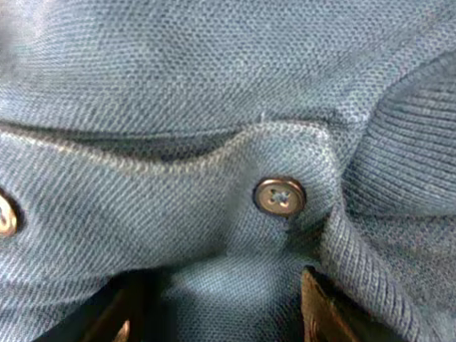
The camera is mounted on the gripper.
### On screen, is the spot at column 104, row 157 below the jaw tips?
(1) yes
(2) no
2

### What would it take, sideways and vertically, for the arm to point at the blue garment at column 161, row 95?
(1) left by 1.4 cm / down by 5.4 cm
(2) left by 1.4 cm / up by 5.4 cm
2

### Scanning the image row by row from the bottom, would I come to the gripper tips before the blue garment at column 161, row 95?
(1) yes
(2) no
1

